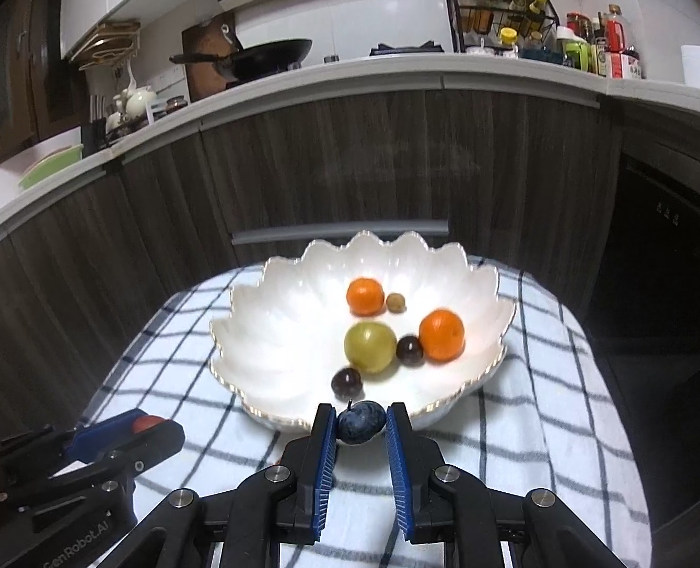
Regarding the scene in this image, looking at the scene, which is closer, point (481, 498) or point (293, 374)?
point (481, 498)

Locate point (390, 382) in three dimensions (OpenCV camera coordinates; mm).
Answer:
(37, 89, 281)

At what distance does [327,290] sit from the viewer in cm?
40.3

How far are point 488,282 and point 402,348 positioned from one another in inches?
4.31

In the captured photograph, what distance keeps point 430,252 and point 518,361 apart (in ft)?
0.539

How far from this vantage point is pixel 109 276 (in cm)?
80.7

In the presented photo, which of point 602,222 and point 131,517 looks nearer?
point 131,517

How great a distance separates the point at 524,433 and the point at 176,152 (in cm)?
95.6

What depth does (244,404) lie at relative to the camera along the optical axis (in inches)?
8.16

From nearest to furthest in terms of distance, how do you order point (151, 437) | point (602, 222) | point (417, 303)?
point (151, 437)
point (417, 303)
point (602, 222)

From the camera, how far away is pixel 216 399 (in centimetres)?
29.7

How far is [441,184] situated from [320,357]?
0.514m

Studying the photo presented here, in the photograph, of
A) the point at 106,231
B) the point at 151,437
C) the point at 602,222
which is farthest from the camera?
the point at 106,231

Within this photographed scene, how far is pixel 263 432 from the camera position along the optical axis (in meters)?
0.259

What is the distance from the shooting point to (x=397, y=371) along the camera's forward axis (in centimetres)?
29.0

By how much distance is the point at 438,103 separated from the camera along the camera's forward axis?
1.888 ft

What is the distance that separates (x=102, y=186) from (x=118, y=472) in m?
1.031

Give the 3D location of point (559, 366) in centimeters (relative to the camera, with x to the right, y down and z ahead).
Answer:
(20.3, 7.4, 25.6)

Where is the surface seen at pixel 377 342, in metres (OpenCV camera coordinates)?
(0.023, 0.050, 0.272)

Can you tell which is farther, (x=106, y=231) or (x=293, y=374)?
(x=106, y=231)

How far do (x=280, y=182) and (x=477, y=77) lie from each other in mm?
512

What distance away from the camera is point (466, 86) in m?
0.540

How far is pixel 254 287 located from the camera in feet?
1.184
